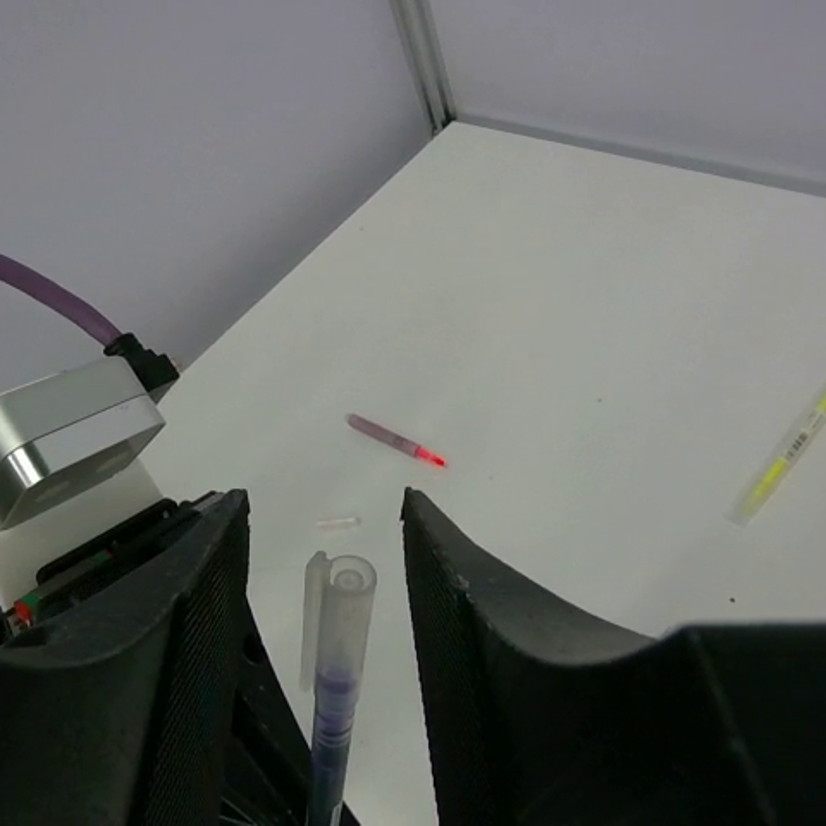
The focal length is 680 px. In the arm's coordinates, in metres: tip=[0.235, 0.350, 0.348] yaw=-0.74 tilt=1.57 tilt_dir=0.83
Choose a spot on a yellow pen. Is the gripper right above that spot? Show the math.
Yellow pen: at (807, 429)
Spot straight below the gripper: (529, 797)
Gap right in the image ≈ 0.228 m
Gap up in the image ≈ 0.201 m
Image right, in the arm's axes = (cos(yaw), sin(yaw)) = (cos(-0.74), sin(-0.74)) = (0.738, -0.674)
Image up, in the arm's axes = (-sin(yaw), cos(yaw)) = (0.674, 0.738)
Move = gap right × image right + gap up × image up = 0.228 × (0.738, -0.674) + 0.201 × (0.674, 0.738) = (0.304, -0.005) m
Target = tip + move = (0.235, 0.350) + (0.304, -0.005) = (0.539, 0.345) m
Length of the move = √(0.304² + (-0.005)²) = 0.304 m
Lined up (within 0.02 m)? 0.304 ≥ 0.02, so no
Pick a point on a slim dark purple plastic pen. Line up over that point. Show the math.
Slim dark purple plastic pen: at (363, 425)
Spot straight below the gripper: (529, 797)
Gap right in the image ≈ -0.086 m
Gap up in the image ≈ 0.296 m
Image right, in the arm's axes = (cos(yaw), sin(yaw)) = (cos(-0.74), sin(-0.74)) = (0.738, -0.674)
Image up, in the arm's axes = (-sin(yaw), cos(yaw)) = (0.674, 0.738)
Move = gap right × image right + gap up × image up = -0.086 × (0.738, -0.674) + 0.296 × (0.674, 0.738) = (0.136, 0.276) m
Target = tip + move = (0.235, 0.350) + (0.136, 0.276) = (0.371, 0.626) m
Length of the move = √(0.136² + 0.276²) = 0.308 m
Lined up to begin with (within 0.02 m)? 0.308 ≥ 0.02, so no
